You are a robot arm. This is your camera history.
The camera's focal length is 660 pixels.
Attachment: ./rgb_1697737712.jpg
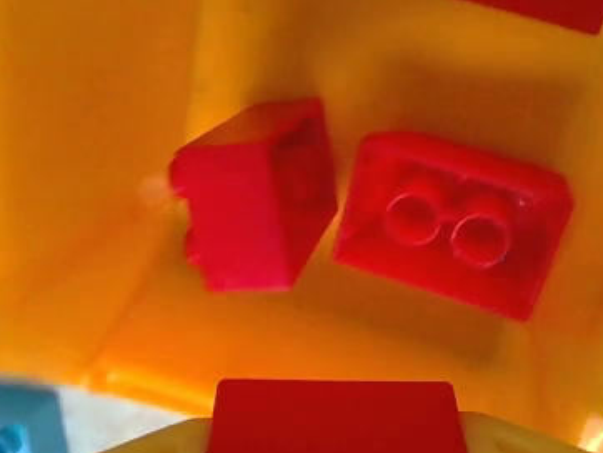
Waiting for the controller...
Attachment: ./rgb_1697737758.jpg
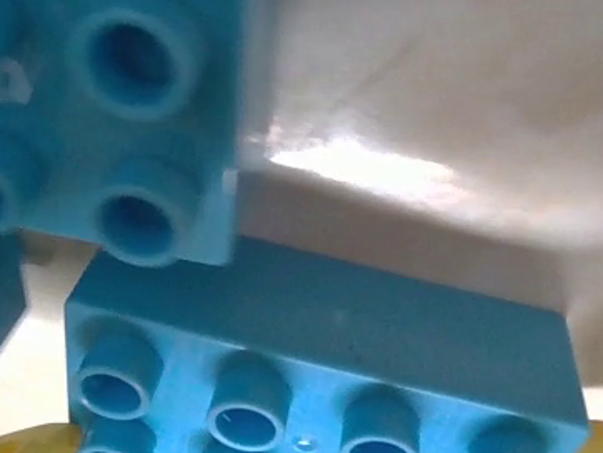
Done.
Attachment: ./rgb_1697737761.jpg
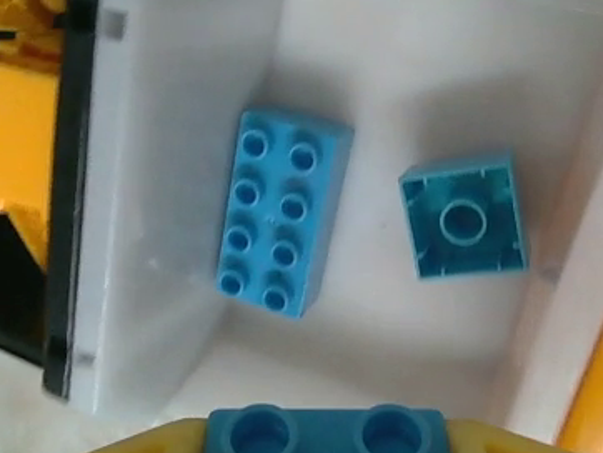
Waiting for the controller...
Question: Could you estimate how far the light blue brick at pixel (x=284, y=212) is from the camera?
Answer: I'd estimate 20.7 cm.

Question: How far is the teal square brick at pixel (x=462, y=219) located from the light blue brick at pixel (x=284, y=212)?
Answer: The distance is about 5.5 cm.

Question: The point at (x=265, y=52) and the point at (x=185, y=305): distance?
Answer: It's about 8.5 cm.

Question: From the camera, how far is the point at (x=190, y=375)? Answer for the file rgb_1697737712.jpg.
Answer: About 16.4 cm.

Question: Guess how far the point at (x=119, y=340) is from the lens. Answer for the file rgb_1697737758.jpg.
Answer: It's roughly 7.8 cm from the lens.

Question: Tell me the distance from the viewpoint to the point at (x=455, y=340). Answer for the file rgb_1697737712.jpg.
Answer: About 18.1 cm from the camera.

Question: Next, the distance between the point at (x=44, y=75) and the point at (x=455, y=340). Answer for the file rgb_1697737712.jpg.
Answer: Straight line: 12.3 cm.

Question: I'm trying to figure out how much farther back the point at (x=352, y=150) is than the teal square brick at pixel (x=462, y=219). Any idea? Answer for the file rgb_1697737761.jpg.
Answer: 2.8 cm behind.

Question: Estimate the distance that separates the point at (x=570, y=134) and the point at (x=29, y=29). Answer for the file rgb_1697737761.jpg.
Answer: About 18.2 cm.

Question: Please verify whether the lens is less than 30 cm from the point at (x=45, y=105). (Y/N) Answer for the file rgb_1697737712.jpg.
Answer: Y.

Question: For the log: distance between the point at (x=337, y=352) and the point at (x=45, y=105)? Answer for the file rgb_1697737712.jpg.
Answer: Somewhere around 9.9 cm.

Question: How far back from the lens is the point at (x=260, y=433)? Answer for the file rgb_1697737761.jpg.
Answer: I'd say 8.6 cm.

